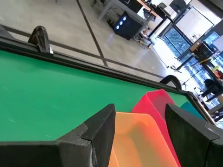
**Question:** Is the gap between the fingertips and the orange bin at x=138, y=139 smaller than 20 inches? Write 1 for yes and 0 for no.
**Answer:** 1

